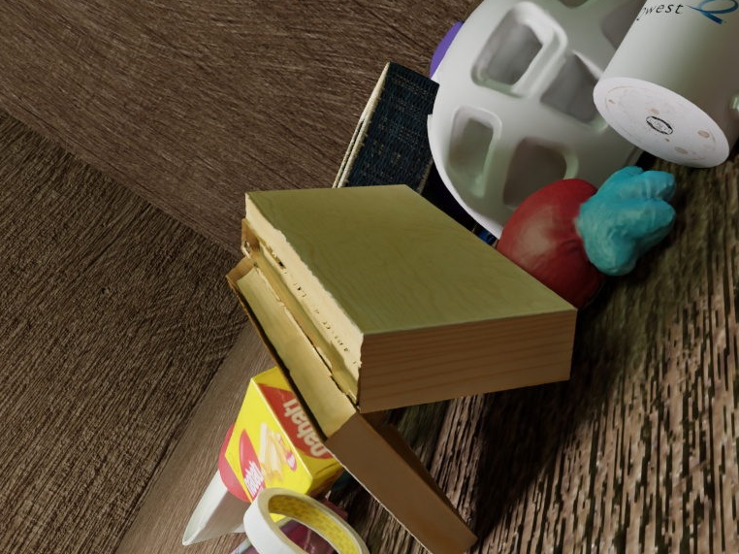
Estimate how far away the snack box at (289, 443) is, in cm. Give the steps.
Edge pixels: (250, 380), (325, 494)
Physical size: about 11.4 cm
Size in the image = sqrt((325 - 250)^2 + (494 - 380)^2) = 136 px
Focal length: about 890 px
Depth = focal length * physical size / size in the image = 890 * 11.4 / 136 = 74.6 cm
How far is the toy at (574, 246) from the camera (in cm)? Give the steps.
Edge pixels: (665, 171), (548, 288)
Physical size: about 10.1 cm
Size in the image = sqrt((665 - 548)^2 + (288 - 171)^2) = 165 px
Depth = focal length * physical size / size in the image = 890 * 10.1 / 165 = 54.5 cm
